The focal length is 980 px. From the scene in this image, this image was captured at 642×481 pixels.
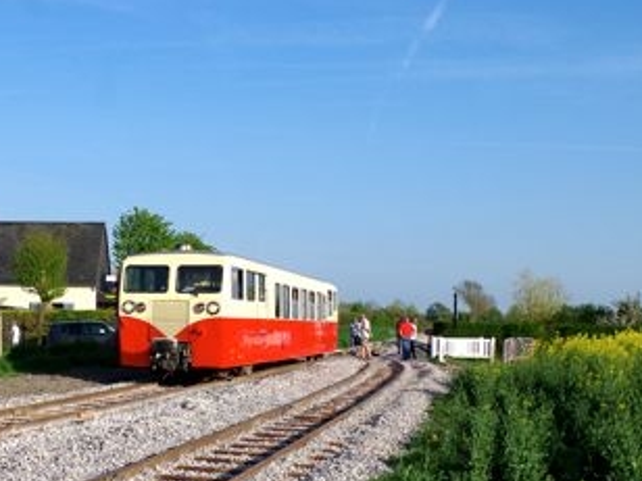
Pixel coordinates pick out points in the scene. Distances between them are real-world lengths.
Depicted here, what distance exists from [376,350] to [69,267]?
27572 millimetres

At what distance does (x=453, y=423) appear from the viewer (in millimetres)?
13259

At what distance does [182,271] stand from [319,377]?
6213 mm

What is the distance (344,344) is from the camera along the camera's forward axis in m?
58.1

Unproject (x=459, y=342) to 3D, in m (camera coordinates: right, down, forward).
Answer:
(5.48, 4.12, 39.91)

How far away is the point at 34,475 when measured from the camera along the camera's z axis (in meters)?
9.36

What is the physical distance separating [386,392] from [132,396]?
5963mm

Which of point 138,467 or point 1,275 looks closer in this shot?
point 138,467

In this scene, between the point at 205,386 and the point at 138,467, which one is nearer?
the point at 138,467

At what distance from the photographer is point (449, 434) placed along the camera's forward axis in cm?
1221

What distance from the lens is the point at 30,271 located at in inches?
2322

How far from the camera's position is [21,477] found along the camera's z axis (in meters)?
9.21

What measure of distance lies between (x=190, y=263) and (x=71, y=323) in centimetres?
1242

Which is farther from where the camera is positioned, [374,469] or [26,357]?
[26,357]

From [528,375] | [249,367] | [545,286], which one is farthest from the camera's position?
[545,286]

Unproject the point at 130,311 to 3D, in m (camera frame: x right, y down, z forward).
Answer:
(-4.30, 1.60, 21.67)

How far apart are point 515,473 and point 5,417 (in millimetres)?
8140

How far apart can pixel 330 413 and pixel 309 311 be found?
14791 mm

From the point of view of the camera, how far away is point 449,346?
4032 centimetres

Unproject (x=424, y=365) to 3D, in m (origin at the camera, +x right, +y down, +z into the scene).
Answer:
(3.59, 4.43, 34.92)

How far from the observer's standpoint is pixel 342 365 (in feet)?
109

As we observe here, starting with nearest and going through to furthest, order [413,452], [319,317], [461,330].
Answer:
[413,452] < [319,317] < [461,330]

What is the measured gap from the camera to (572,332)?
3958cm
